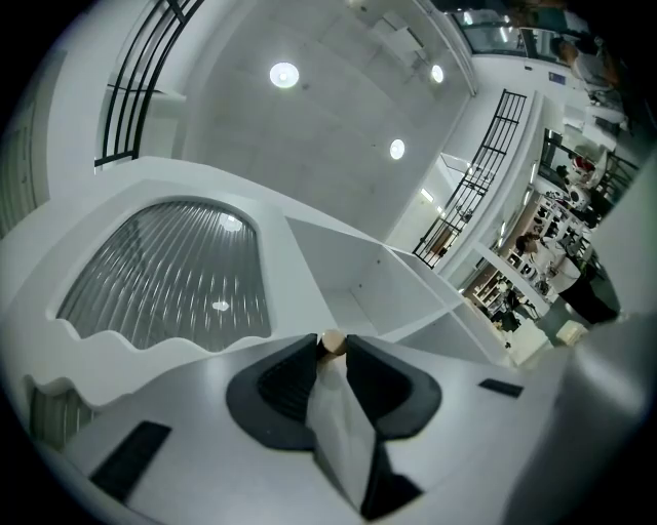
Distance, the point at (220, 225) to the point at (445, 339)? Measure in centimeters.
55.5 centimetres
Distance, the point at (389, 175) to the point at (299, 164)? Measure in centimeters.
308.7 centimetres
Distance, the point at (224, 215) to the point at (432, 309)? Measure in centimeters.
52.5 centimetres
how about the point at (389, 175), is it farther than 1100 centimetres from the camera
no
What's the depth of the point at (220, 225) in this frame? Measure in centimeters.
16.8 centimetres
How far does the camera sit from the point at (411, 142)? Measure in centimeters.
406.4 centimetres
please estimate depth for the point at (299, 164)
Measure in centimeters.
386.0 centimetres
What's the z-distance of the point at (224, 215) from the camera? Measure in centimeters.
18.3 centimetres
